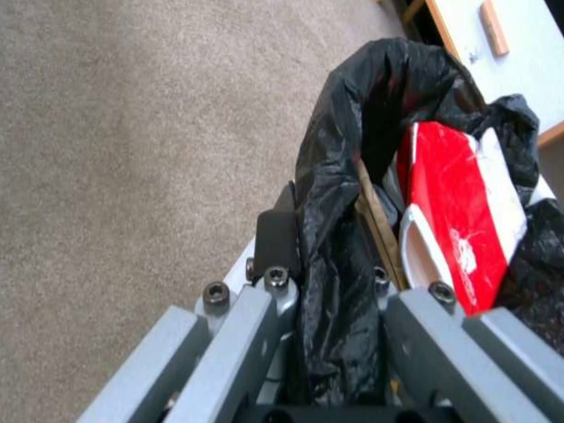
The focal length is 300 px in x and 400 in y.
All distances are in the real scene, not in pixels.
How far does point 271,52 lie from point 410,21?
2.660 feet

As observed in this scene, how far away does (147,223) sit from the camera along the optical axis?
0.364 m

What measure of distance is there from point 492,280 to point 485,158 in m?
0.065

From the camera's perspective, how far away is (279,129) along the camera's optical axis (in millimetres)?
550

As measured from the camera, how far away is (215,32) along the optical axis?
0.527 metres

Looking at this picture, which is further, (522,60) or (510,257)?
(522,60)

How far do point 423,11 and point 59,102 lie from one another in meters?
1.208

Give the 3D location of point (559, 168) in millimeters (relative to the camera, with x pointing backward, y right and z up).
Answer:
(-919, 848, 98)

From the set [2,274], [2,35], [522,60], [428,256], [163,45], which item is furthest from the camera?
[522,60]

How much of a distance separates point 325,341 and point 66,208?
13.30 inches

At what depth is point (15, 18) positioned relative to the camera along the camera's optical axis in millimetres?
343

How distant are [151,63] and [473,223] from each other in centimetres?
42.6

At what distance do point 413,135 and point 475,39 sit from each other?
0.836 meters

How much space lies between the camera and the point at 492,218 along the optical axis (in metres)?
0.194

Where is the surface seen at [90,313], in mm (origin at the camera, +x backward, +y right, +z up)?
(-305, -196, -78)

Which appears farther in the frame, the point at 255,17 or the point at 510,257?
the point at 255,17

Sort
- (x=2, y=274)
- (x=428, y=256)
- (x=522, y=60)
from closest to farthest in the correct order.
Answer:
(x=428, y=256) < (x=2, y=274) < (x=522, y=60)

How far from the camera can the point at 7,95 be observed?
0.315 meters

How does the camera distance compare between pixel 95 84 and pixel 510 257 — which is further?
pixel 95 84

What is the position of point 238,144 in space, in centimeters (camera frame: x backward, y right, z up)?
(-48.3, -6.9, 8.0)

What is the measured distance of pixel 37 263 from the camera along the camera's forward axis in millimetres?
291

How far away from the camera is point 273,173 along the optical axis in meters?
0.507

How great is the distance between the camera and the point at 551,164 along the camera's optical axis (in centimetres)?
93.0
